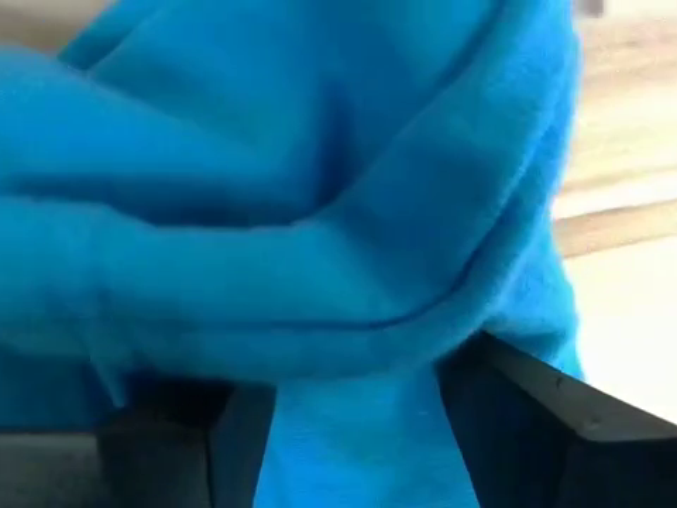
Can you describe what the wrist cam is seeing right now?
A bright blue piece of fabric fills most of the view, bunched into thick folds. Dark gripper fingers show at the bottom left and bottom right. Behind it on the right is a pale surface with a wood-grain look.
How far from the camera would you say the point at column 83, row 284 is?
approx. 7.3cm
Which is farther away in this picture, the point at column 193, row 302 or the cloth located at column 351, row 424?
the cloth located at column 351, row 424
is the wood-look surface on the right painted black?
No, it's a pale wood color.
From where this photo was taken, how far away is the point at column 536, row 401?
approx. 6.6cm
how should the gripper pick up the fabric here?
Pinch a raised fold and lift slowly.
